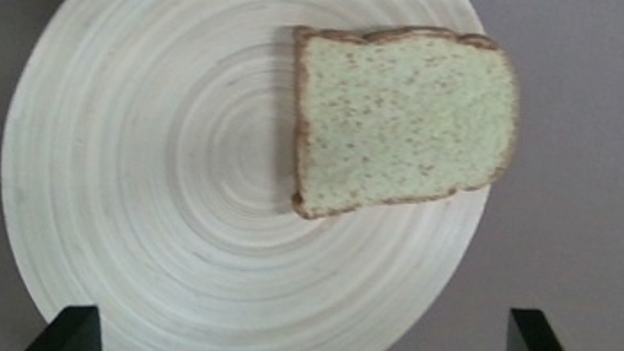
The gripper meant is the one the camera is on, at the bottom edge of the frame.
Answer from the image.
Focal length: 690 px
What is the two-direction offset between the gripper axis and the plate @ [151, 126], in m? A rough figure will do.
0.10 to the left, then 0.02 up

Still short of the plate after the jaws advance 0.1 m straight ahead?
Yes.

